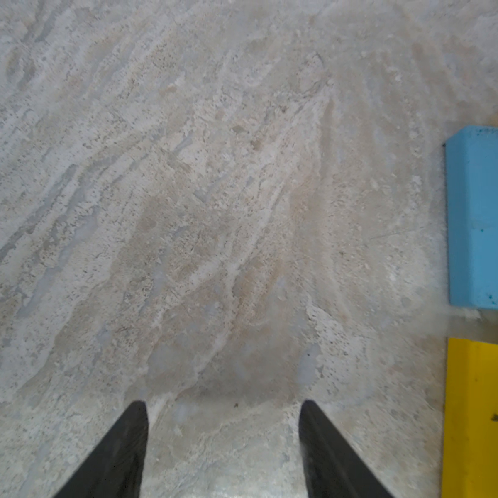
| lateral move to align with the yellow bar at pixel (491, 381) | 4.7 in right. |
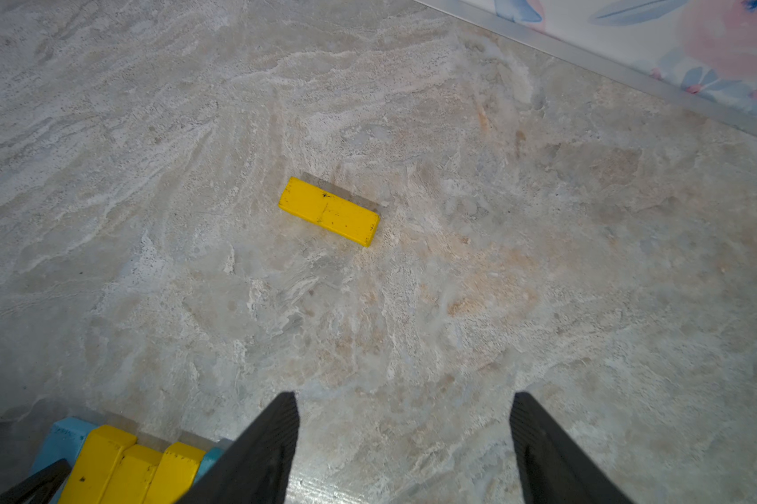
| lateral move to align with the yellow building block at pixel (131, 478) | 8.5 in left. |
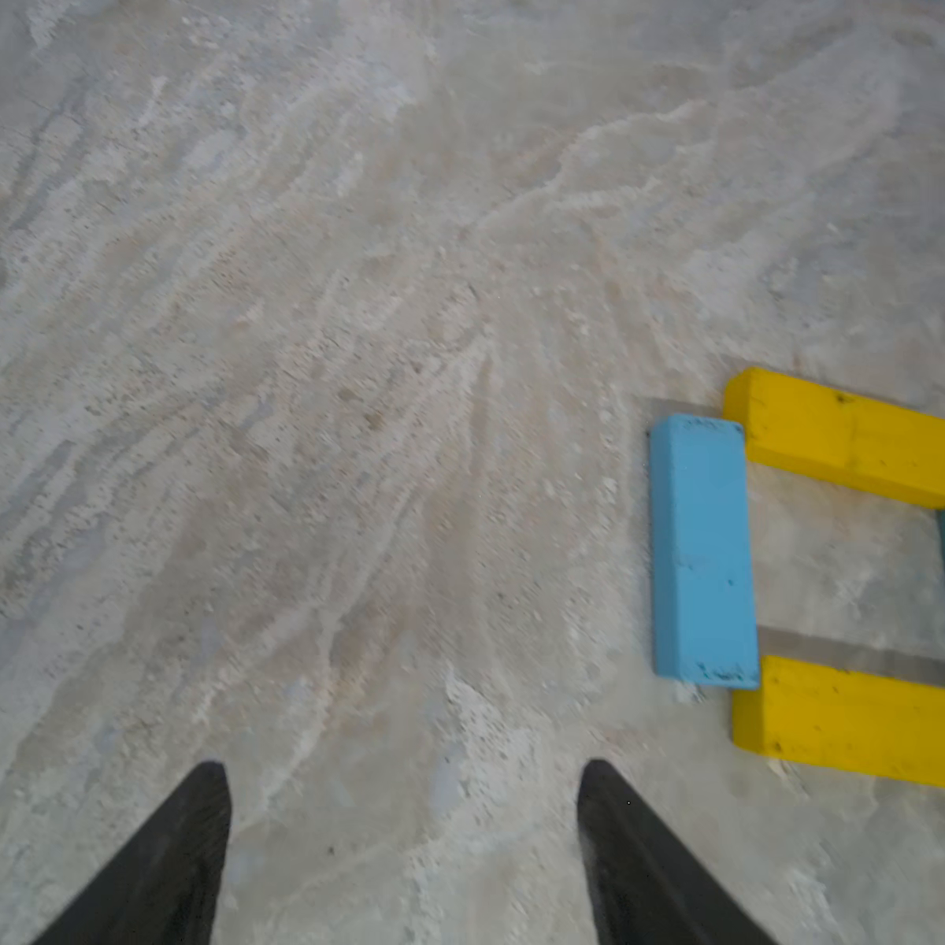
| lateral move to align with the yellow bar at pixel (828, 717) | 5.4 in right. |
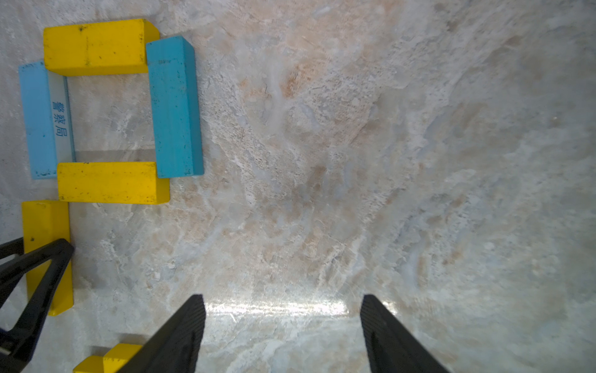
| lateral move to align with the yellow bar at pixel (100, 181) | 5.7 in left. |
